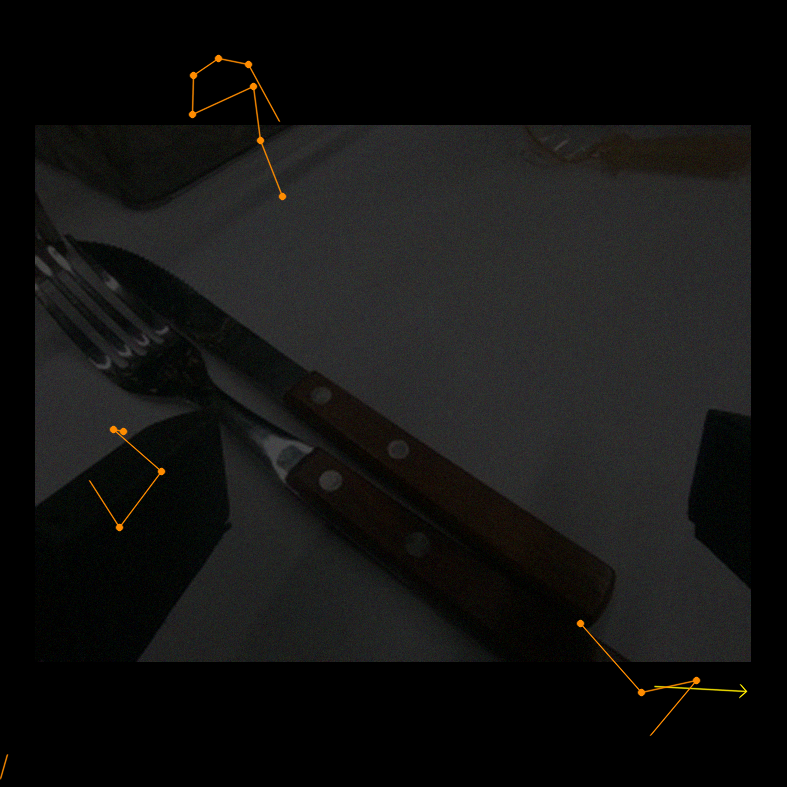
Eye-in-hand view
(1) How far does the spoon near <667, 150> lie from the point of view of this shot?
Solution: 0.245 m
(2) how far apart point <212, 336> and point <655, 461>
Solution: 0.142 m
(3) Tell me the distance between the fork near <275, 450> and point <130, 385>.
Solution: 0.050 m
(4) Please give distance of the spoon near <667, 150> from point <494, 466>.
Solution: 0.215 m
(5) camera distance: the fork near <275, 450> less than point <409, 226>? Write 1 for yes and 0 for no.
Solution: 1
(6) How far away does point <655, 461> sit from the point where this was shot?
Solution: 0.143 m
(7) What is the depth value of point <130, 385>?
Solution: 0.144 m
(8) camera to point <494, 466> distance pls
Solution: 0.139 m
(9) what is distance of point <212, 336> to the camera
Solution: 0.155 m
